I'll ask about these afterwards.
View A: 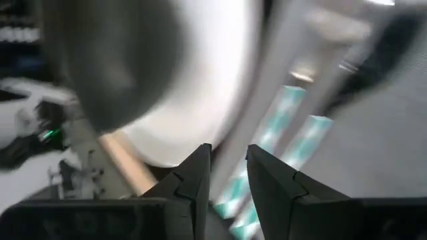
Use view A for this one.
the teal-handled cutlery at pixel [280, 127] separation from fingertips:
42 mm
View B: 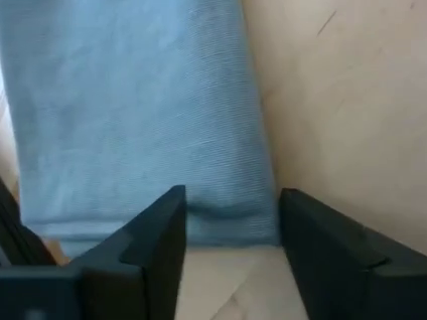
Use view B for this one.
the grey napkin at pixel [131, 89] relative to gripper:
left: 39 mm, then up: 31 mm, then forward: 34 mm
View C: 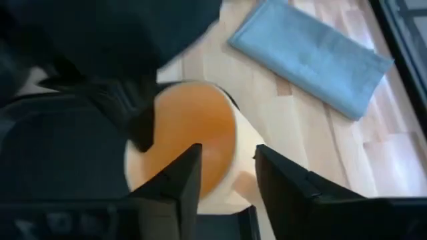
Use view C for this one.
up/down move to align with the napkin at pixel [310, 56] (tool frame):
up: 27 mm
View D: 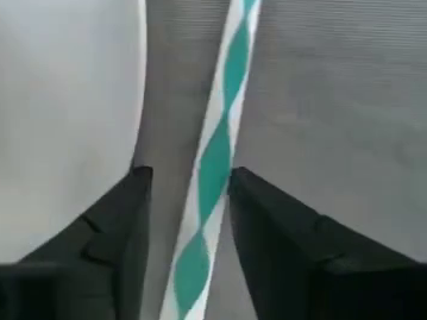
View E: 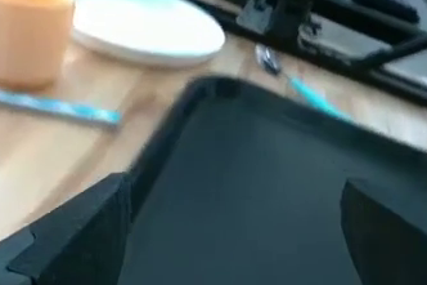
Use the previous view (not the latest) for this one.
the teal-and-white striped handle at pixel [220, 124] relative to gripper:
right: 7 mm, then up: 16 mm, then forward: 9 mm
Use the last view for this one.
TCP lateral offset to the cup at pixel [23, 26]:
left: 165 mm
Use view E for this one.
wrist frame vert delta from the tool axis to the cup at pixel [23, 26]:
up: 7 mm
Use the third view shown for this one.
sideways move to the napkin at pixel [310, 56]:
right: 148 mm
